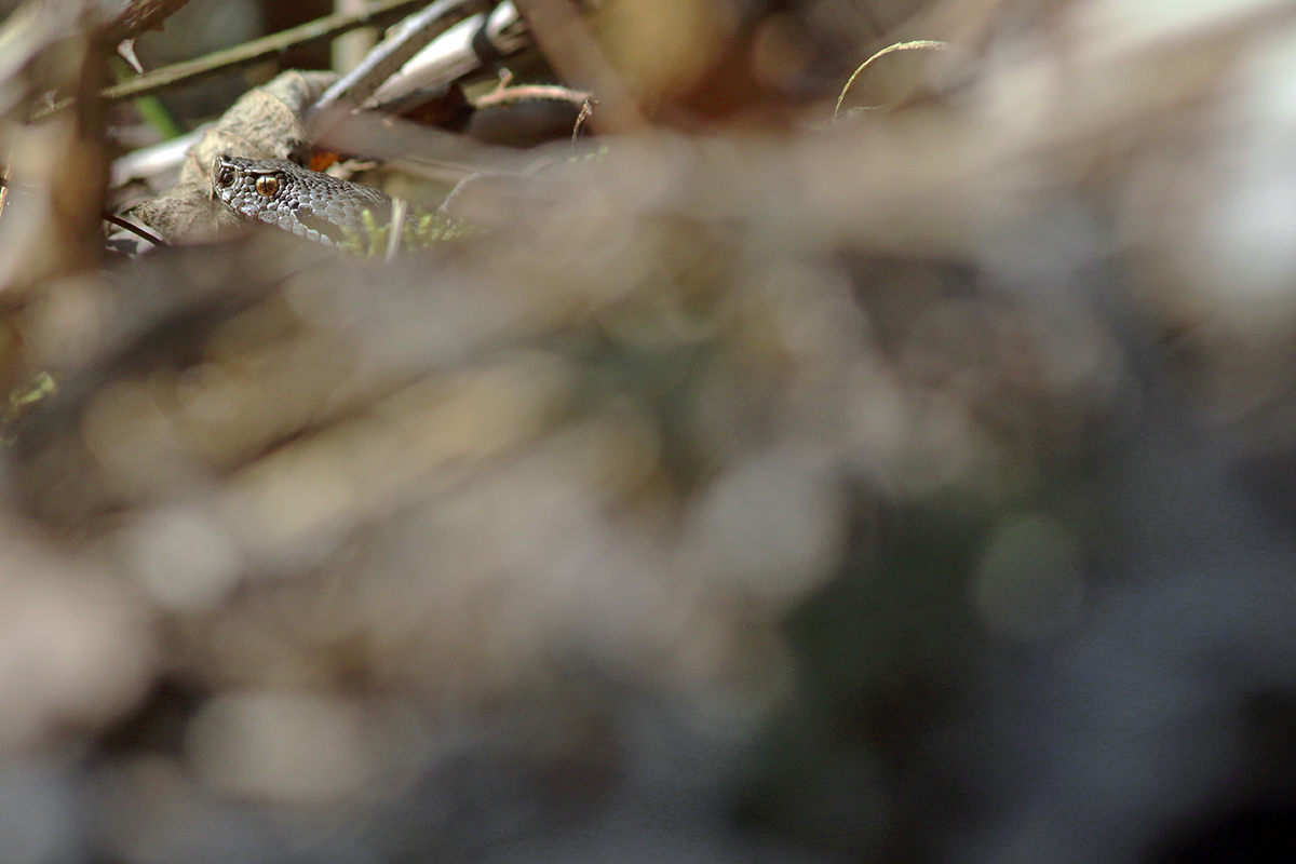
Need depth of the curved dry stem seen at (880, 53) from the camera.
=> Roughly 132 mm.
